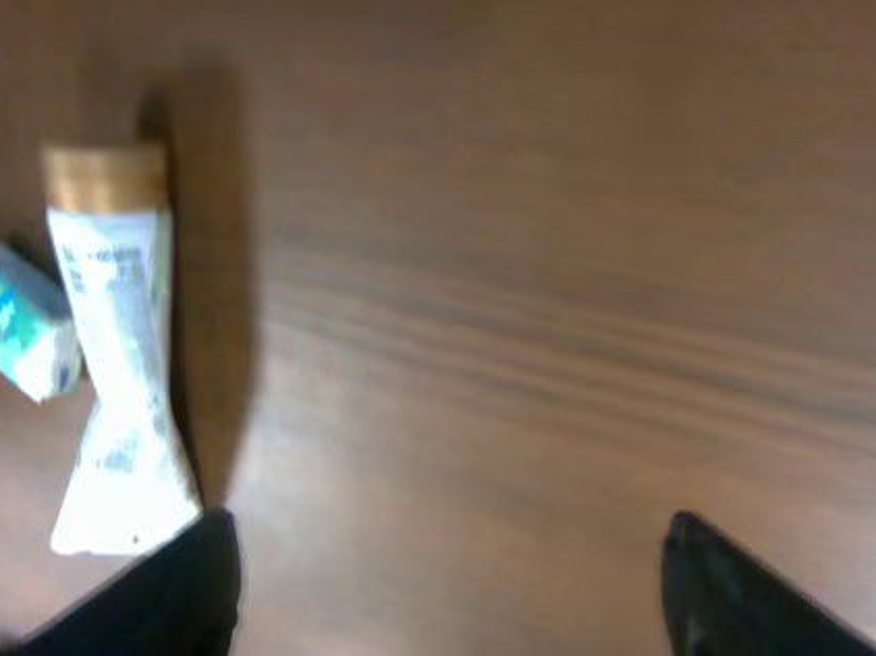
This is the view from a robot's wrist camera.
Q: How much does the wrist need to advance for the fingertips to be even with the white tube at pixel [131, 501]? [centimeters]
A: Close to 18.7 centimeters.
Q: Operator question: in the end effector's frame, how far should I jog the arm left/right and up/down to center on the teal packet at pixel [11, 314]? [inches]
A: The gripper should go 8.9 inches to the left and 3.1 inches down.
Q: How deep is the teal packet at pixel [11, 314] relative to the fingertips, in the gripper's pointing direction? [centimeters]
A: 23.6 centimeters.
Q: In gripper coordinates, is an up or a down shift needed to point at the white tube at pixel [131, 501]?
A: For pointing at the white tube at pixel [131, 501], the required vertical shift in gripper coordinates is down.
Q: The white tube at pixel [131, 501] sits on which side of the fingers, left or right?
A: My answer: left.
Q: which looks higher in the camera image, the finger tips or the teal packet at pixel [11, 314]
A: In the camera image, the teal packet at pixel [11, 314] appears higher than the finger tips.
